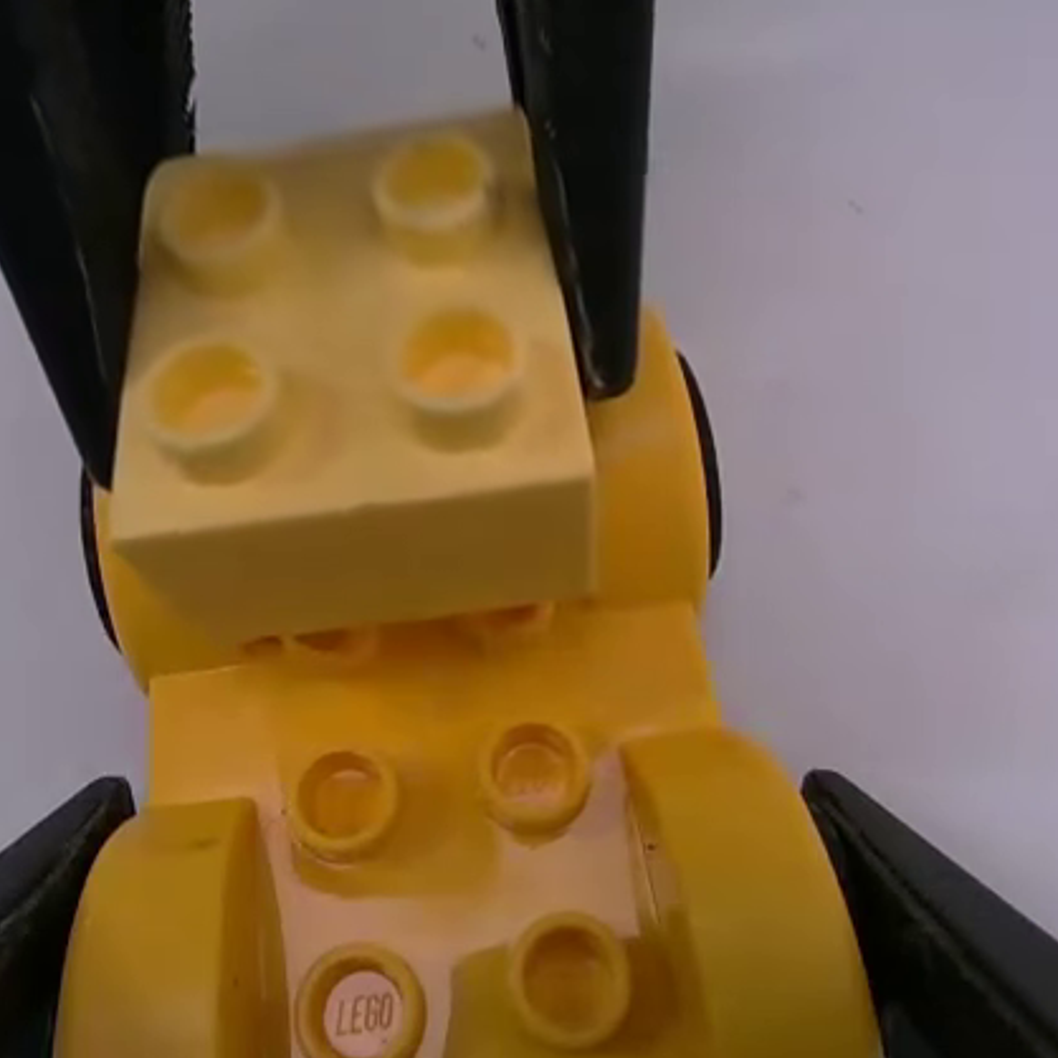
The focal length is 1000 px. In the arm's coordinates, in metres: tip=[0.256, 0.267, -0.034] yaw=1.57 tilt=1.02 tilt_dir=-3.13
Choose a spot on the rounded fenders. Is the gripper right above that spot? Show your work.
Rounded fenders: at (758, 904)
Where the gripper would land: (473, 834)
Error right in the picture ≈ 0.020 m
Error up in the picture ≈ -0.011 m
Picture right, in the arm's axes = (cos(yaw), sin(yaw)) = (cos(1.57), sin(1.57)) = (0.001, 1.000)
Picture up, in the arm's axes = (-sin(yaw), cos(yaw)) = (-1.000, 0.001)
Move = error right × picture right + error up × picture up = 0.020 × (0.001, 1.000) + (-0.011) × (-1.000, 0.001) = (0.011, 0.020) m
New position = tip + move = (0.256, 0.267) + (0.011, 0.020) = (0.267, 0.287) m
Distance to move = √(0.011² + 0.020²) = 0.023 m
Lined up (within 0.02 m)? 0.023 ≥ 0.02, so no
